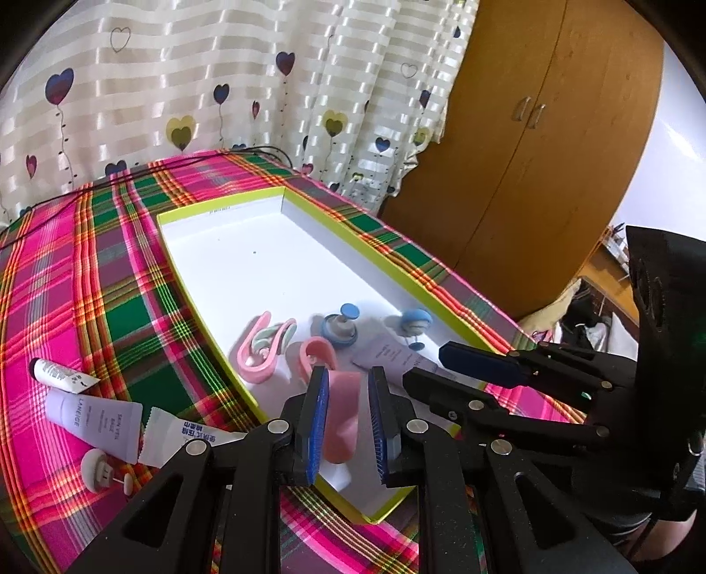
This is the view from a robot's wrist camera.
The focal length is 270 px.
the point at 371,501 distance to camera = 12.1 centimetres.
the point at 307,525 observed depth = 10.6 centimetres.
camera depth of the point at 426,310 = 21.7 centimetres.
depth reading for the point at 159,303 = 17.5 centimetres.
